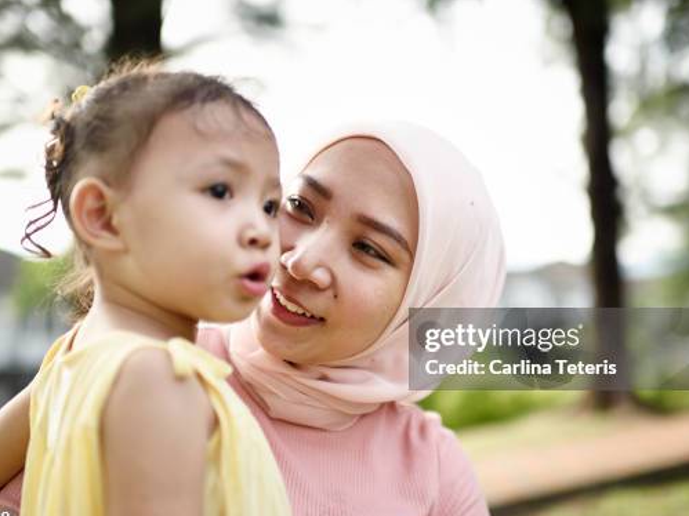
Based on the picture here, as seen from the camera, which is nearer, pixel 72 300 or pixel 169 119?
pixel 169 119

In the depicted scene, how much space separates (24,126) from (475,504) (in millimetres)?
3287

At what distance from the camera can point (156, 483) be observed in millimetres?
952

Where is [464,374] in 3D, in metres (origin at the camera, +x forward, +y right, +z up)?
(2.04, 0.25, -0.24)

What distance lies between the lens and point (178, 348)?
101 cm

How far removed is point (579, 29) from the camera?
6.47m

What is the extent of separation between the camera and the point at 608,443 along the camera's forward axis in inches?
258

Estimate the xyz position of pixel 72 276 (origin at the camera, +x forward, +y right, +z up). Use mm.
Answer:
(1360, -373, -26)

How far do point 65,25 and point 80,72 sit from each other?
25 centimetres

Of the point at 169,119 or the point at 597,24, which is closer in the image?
the point at 169,119

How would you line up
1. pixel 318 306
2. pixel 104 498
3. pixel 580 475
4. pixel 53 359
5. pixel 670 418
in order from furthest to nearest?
pixel 670 418 → pixel 580 475 → pixel 318 306 → pixel 53 359 → pixel 104 498

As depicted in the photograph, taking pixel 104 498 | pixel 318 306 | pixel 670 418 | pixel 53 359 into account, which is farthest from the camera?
pixel 670 418

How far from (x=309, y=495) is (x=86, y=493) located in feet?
1.93

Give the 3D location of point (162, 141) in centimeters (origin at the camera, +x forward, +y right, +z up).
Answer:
(105, -19, 12)

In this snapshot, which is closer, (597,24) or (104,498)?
(104,498)

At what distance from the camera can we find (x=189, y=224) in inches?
40.4

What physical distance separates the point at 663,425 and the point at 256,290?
643 centimetres

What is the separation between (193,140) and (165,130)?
34 millimetres

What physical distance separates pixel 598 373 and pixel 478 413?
449 centimetres

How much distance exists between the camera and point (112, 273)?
109 cm

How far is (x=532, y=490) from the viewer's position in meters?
5.72

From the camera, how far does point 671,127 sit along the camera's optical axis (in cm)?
723

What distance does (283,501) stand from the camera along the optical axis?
106 cm
